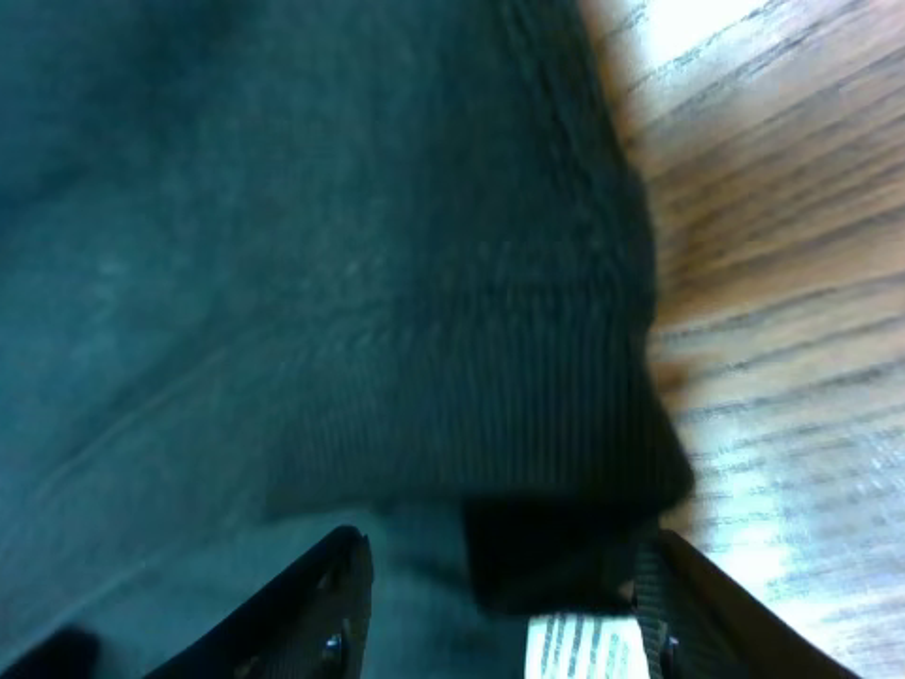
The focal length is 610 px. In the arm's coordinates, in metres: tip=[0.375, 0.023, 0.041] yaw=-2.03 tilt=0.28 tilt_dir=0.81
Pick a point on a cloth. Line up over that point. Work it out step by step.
Cloth: pixel (278, 255)
Spot straight below the gripper: (555, 428)
Offset right in the picture ≈ -0.066 m
Offset up in the picture ≈ 0.035 m
Picture right, in the arm's axes = (cos(yaw), sin(yaw)) = (cos(-2.03), sin(-2.03)) = (-0.443, -0.896)
Picture up, in the arm's axes = (-sin(yaw), cos(yaw)) = (0.896, -0.443)
Move = offset right × picture right + offset up × picture up = -0.066 × (-0.443, -0.896) + 0.035 × (0.896, -0.443) = (0.061, 0.044) m
Goal = tip + move = (0.375, 0.023) + (0.061, 0.044) = (0.436, 0.067) m
Length of the move = √(0.061² + 0.044²) = 0.075 m
Lined up before moving (within 0.02 m)? 0.075 ≥ 0.02, so no
